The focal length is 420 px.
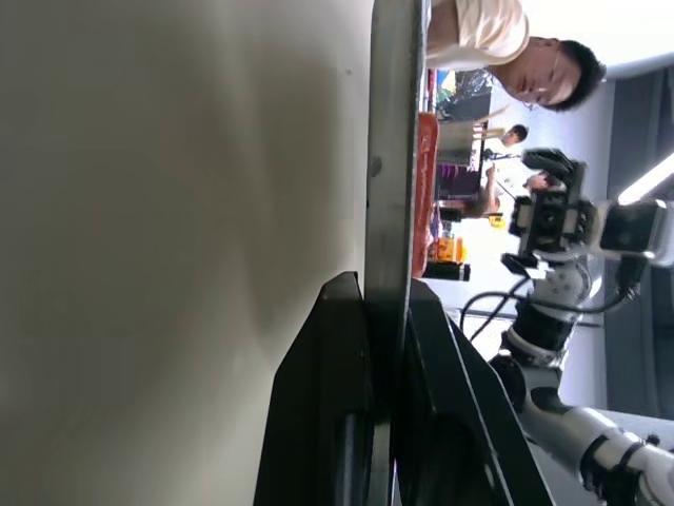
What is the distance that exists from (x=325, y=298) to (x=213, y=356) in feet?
0.128

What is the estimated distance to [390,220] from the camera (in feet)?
0.210

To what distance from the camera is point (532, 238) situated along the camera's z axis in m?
0.382

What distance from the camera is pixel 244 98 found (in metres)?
0.105

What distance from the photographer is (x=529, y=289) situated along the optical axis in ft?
1.445

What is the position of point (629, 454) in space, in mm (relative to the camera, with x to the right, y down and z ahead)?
(259, 177, 364)

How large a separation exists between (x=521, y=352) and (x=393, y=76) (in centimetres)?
44.7

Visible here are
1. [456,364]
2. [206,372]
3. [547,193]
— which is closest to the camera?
[456,364]

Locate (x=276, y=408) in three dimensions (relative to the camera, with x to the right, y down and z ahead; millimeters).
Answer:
(-9, 23, 61)

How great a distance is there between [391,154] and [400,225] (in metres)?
0.011

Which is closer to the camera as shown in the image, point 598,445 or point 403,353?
point 403,353

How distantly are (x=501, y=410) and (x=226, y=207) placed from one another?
7.3cm

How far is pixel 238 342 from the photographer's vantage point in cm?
10.9

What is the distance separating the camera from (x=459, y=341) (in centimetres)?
7.1

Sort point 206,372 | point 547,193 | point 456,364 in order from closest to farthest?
1. point 456,364
2. point 206,372
3. point 547,193

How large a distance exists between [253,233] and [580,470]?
1.396ft

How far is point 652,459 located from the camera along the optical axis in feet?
1.160

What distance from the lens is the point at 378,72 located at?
2.47 inches

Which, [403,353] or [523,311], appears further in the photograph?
[523,311]

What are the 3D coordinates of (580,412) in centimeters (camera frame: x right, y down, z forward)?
(24.1, 15.6, 40.6)

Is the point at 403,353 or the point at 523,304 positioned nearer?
the point at 403,353

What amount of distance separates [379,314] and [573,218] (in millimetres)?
356

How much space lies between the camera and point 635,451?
36.4 cm
